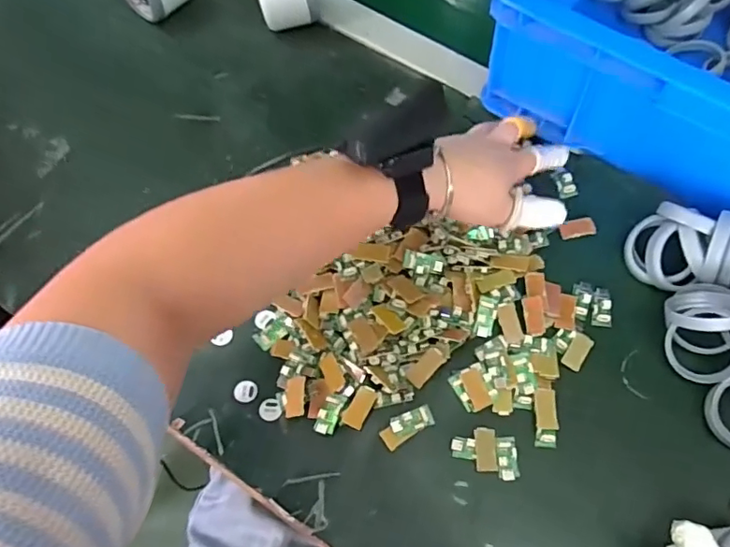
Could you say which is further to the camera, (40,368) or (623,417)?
(623,417)

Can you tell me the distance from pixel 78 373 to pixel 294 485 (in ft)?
0.625

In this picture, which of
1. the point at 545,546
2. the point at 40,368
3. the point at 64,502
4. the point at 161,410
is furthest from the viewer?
the point at 545,546

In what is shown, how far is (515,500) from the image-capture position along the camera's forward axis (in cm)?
36.3

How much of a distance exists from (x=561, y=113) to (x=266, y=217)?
1.020ft

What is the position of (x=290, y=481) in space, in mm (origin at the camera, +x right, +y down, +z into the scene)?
(-53, 151, 379)

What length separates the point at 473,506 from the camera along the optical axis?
363mm

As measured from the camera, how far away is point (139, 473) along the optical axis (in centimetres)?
23.7

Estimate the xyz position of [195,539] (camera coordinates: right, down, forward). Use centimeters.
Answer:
(-16.5, 26.2, 51.4)

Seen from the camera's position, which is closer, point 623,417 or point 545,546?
point 545,546

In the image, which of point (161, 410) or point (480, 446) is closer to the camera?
point (161, 410)

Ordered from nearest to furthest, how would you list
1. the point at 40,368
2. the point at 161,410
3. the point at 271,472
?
the point at 40,368 → the point at 161,410 → the point at 271,472

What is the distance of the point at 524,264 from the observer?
1.449ft

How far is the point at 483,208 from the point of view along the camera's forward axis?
0.429 m

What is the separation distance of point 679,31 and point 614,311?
1.055 feet

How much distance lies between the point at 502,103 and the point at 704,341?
0.926 feet

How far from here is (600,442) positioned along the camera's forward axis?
1.243 feet

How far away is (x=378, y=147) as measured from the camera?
1.106 feet

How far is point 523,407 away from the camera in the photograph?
0.396 meters

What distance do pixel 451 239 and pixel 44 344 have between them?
306mm

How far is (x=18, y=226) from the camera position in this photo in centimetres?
50.8

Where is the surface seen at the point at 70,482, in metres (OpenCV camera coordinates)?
(-0.109, 0.079, 0.202)

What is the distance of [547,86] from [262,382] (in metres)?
0.356
